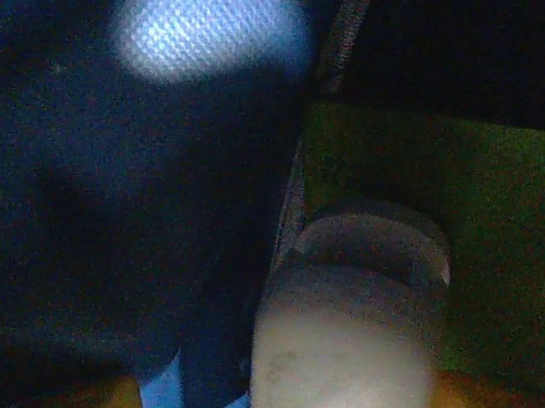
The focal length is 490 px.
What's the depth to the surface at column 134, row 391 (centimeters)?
8.8 cm
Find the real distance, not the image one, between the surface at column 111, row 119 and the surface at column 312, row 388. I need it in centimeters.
5.4 cm
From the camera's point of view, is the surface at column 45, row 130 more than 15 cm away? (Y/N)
N
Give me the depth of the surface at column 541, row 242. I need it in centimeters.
9.1 cm
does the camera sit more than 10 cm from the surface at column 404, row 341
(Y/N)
N
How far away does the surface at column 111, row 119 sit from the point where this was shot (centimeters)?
7.7 cm
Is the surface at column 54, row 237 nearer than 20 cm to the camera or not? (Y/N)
Y
